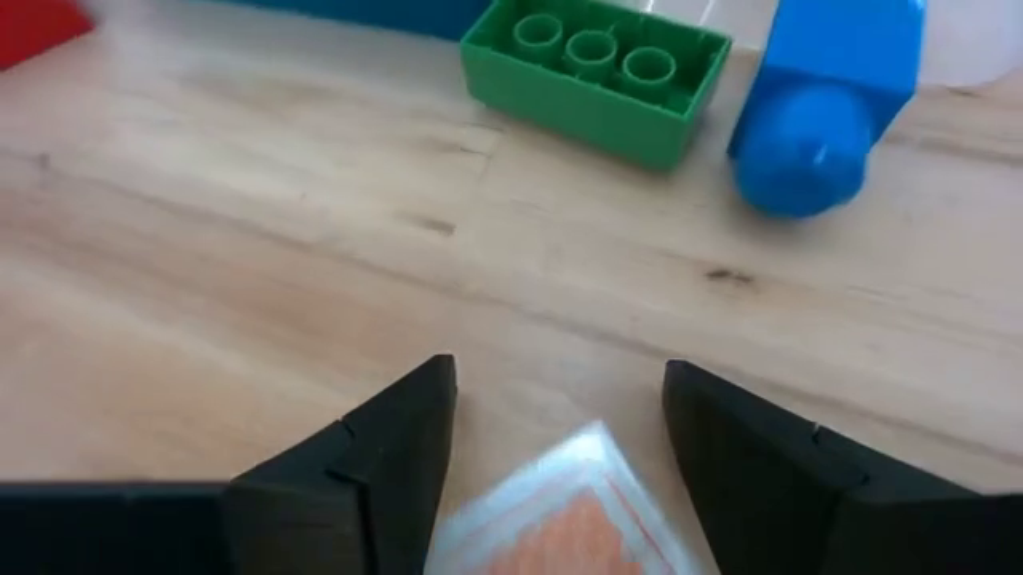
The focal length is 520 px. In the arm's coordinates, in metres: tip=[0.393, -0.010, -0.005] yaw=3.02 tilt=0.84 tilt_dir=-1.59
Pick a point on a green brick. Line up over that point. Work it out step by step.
Green brick: at (595, 79)
Spot straight below the gripper: (563, 392)
Error right in the image ~ 0.013 m
Error up in the image ~ 0.078 m
Image right, in the arm's axes = (cos(yaw), sin(yaw)) = (cos(3.02), sin(3.02)) = (-0.993, 0.121)
Image up, in the arm's axes = (-sin(yaw), cos(yaw)) = (-0.121, -0.993)
Move = error right * image right + error up * image up = 0.013 * (-0.993, 0.121) + 0.078 * (-0.121, -0.993) = (-0.022, -0.076) m
New position = tip + move = (0.393, -0.010) + (-0.022, -0.076) = (0.371, -0.086) m
Distance to move = sqrt((-0.022)**2 + (-0.076)**2) = 0.079 m
Already lined up (within 0.02 m)? 0.079 >= 0.02, so no
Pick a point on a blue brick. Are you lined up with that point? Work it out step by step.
Blue brick: at (823, 104)
Spot straight below the gripper: (563, 392)
Error right in the image ~ 0.057 m
Error up in the image ~ 0.050 m
Image right, in the arm's axes = (cos(yaw), sin(yaw)) = (cos(3.02), sin(3.02)) = (-0.993, 0.121)
Image up, in the arm's axes = (-sin(yaw), cos(yaw)) = (-0.121, -0.993)
Move = error right * image right + error up * image up = 0.057 * (-0.993, 0.121) + 0.050 * (-0.121, -0.993) = (-0.063, -0.043) m
New position = tip + move = (0.393, -0.010) + (-0.063, -0.043) = (0.330, -0.053) m
Distance to move = sqrt((-0.063)**2 + (-0.043)**2) = 0.076 m
Lined up (within 0.02 m)? 0.076 >= 0.02, so no
